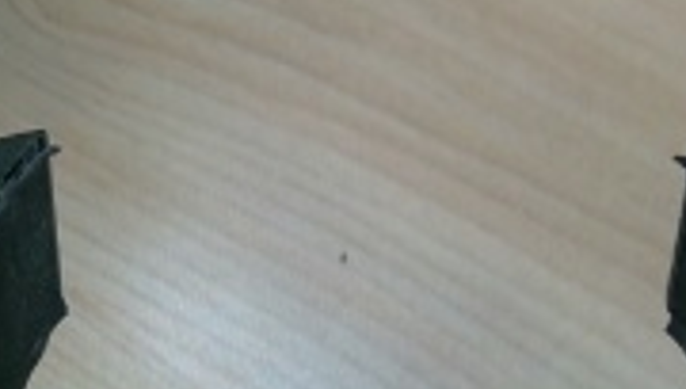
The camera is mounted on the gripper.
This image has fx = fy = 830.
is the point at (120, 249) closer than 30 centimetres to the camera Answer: yes
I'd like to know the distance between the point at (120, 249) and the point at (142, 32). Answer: 5.9 centimetres
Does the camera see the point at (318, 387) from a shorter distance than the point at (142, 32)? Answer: yes
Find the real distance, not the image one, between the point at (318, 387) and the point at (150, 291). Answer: 4.0 centimetres
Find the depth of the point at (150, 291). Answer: 17.5 centimetres
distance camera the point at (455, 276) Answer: 18.1 centimetres
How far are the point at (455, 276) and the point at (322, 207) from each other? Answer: 3.3 centimetres
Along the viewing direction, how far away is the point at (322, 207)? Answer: 18.6 centimetres
